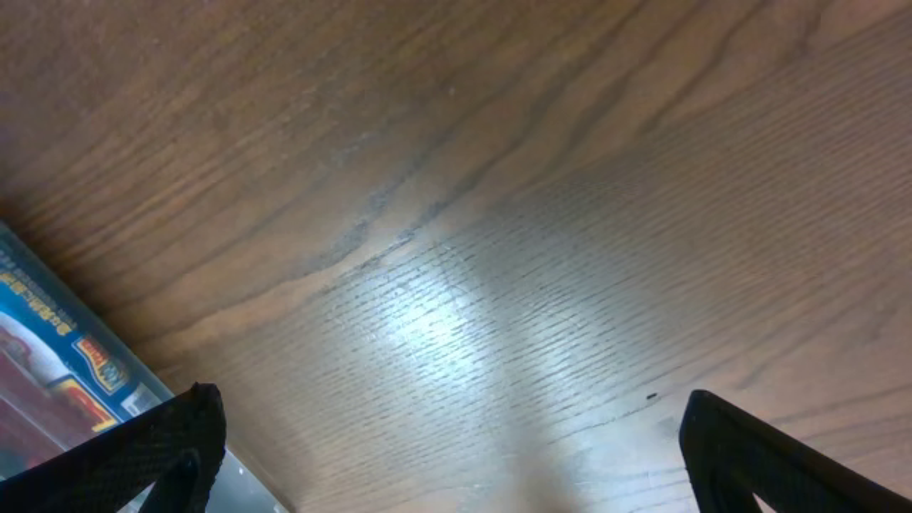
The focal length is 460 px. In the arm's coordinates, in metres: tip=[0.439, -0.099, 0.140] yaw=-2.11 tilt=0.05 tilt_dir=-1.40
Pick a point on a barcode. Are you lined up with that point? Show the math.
Barcode: at (140, 399)
Going straight down, the gripper lands at: (443, 208)
Gap right in the picture ≈ -0.170 m
Gap up in the picture ≈ -0.107 m
Picture right, in the arm's axes = (cos(yaw), sin(yaw)) = (cos(-2.11), sin(-2.11)) = (-0.513, -0.858)
Picture up, in the arm's axes = (-sin(yaw), cos(yaw)) = (0.858, -0.513)
Move = gap right · picture right + gap up · picture up = -0.170 · (-0.513, -0.858) + (-0.107) · (0.858, -0.513) = (-0.005, 0.201) m
Goal = tip + move = (0.439, -0.099) + (-0.005, 0.201) = (0.434, 0.102) m
Distance to move = √((-0.005)² + 0.201²) = 0.201 m
Lined up (within 0.02 m)? 0.201 ≥ 0.02, so no
